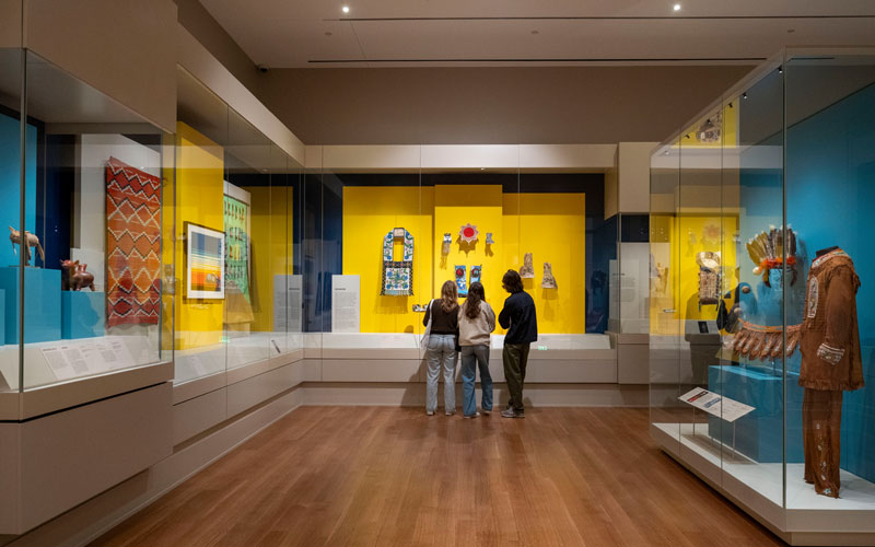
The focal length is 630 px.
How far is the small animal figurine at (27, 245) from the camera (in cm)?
280.3
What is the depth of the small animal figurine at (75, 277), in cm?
324.8
